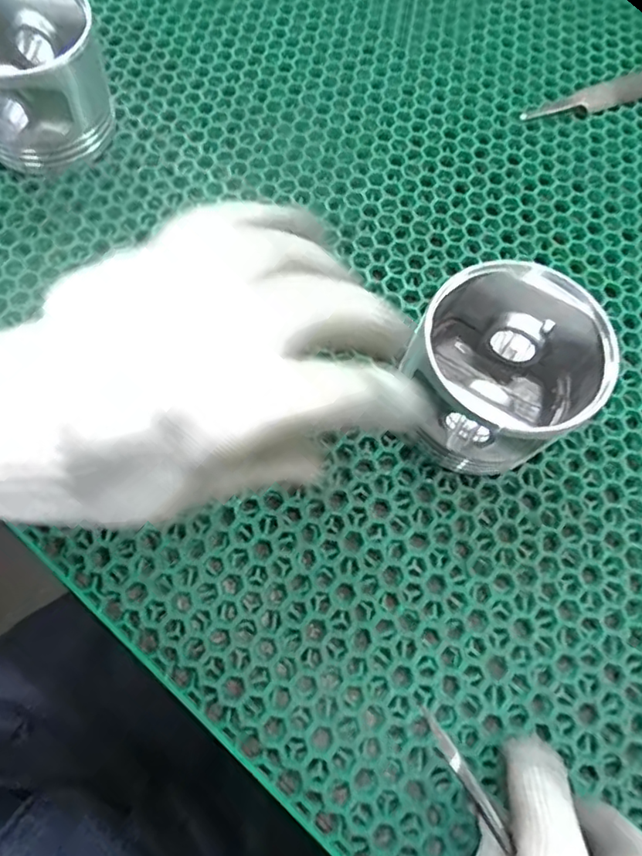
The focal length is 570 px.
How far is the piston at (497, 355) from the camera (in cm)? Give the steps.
Edge pixels: (401, 368), (620, 368)
Actual size ≈ 10.1 cm
Size in pixels = 620 - 401 = 219 px
Depth = focal length × actual size / size in pixels = 570 × 10.1 / 219 = 26.3 cm
